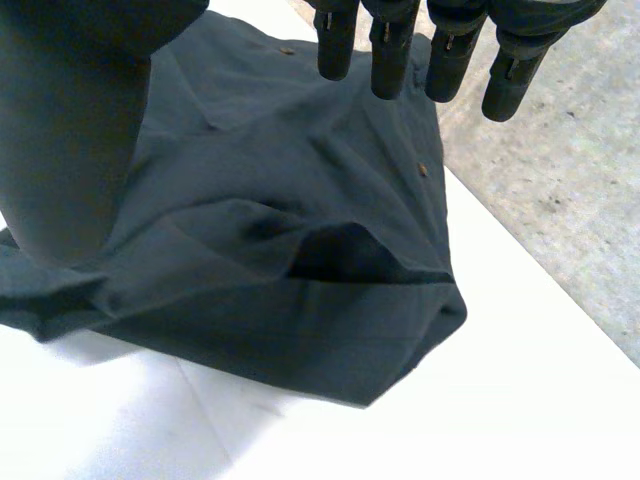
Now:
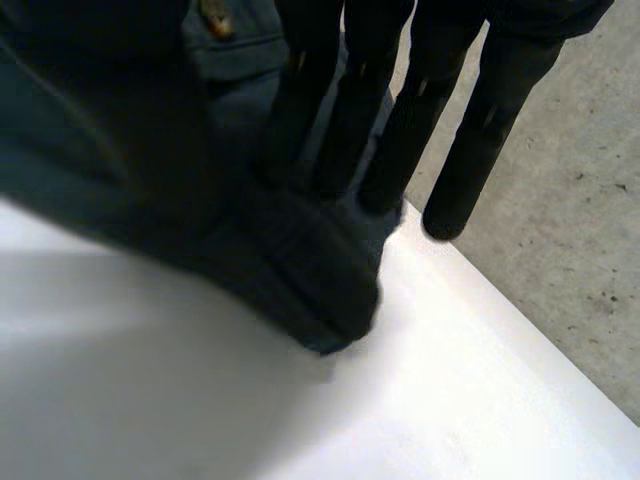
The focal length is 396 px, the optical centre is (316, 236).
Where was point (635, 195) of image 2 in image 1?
[580, 121]
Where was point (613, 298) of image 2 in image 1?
[556, 201]
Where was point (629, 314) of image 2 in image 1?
[566, 212]
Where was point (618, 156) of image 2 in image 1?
[571, 88]
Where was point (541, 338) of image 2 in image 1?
[503, 232]
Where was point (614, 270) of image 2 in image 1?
[559, 180]
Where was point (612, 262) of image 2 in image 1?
[558, 174]
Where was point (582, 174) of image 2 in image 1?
[543, 104]
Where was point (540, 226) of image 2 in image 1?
[508, 146]
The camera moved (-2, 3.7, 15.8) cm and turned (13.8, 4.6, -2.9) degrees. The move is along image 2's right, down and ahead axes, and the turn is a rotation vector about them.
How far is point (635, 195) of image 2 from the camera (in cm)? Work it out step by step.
Same point in image 1: (580, 121)
Lens distortion: small
Without the rotation = (580, 121) rotated by (-13.8, -4.6, 2.9) degrees = (531, 234)
Shift in x = 531 - 635 = -104 px
Pixels from centre = 531 - 316 = 215 px
Depth = (focal length * move right - pixels from centre * move ahead) / shift = (396 * (-2) - 215 * 15.8) / (-104) = (-792 - 3397) / (-104) = -4189 / (-104) = 40.3 cm
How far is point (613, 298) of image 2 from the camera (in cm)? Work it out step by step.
Same point in image 1: (556, 201)
Lens distortion: small
Without the rotation = (556, 201) rotated by (-13.8, -4.6, 2.9) degrees = (516, 307)
Shift in x = 516 - 613 = -97 px
Pixels from centre = 516 - 316 = 200 px
Depth = (focal length * move right - pixels from centre * move ahead) / shift = (396 * (-2) - 200 * 15.8) / (-97) = (-792 - 3160) / (-97) = -3952 / (-97) = 40.7 cm
